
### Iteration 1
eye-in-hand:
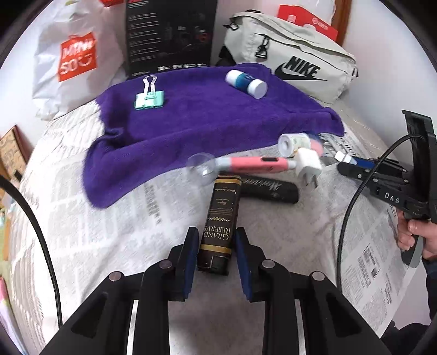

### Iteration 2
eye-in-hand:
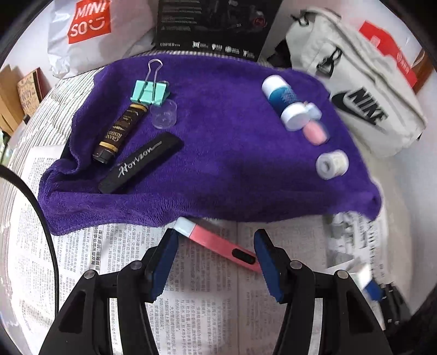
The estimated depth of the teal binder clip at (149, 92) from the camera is 15.7 cm.
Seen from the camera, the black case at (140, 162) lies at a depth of 12.3 cm.
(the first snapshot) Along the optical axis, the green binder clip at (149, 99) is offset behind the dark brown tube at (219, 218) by 9.2 cm.
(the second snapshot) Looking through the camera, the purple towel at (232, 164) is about 15.2 cm away.
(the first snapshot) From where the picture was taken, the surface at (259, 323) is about 8.7 cm away.
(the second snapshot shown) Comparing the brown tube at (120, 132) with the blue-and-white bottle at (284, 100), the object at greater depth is the blue-and-white bottle.
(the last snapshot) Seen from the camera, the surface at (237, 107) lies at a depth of 18.6 cm.
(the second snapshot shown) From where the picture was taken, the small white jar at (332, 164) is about 14.9 cm away.
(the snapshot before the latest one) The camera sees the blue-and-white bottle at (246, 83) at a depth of 24.7 cm.
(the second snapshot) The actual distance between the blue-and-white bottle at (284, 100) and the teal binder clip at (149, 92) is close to 15.8 cm.
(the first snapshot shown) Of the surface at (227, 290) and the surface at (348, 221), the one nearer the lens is the surface at (227, 290).
